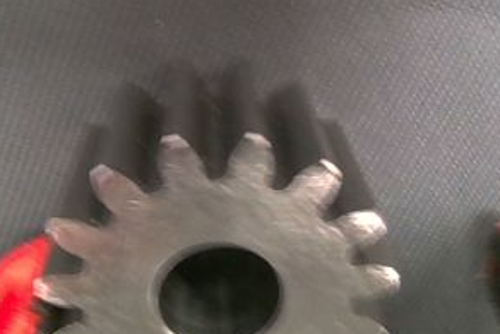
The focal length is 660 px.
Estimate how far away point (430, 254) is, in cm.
10.0
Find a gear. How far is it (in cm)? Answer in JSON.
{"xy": [216, 290], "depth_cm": 8.4}
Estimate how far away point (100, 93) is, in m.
0.088
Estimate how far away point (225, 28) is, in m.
0.086
